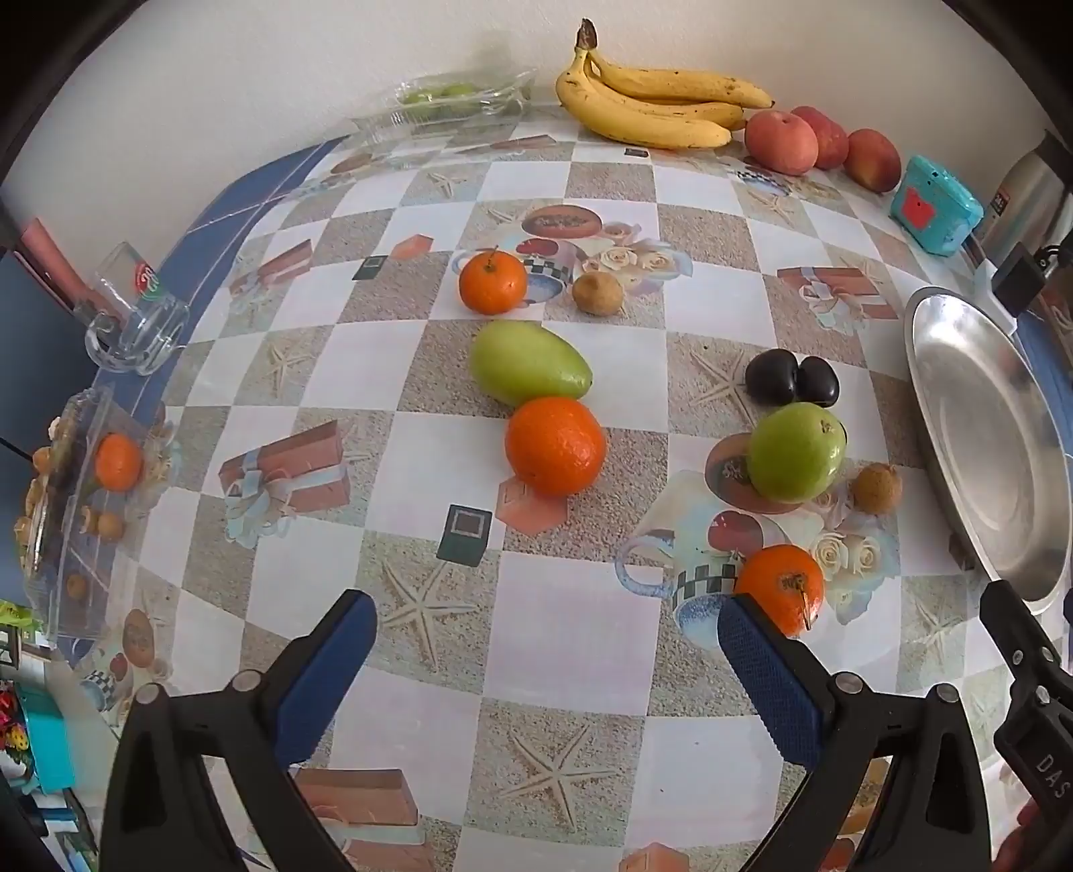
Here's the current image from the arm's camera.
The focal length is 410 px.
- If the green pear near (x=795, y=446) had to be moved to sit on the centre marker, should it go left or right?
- Left
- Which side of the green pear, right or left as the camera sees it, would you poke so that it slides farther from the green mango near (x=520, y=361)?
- Left
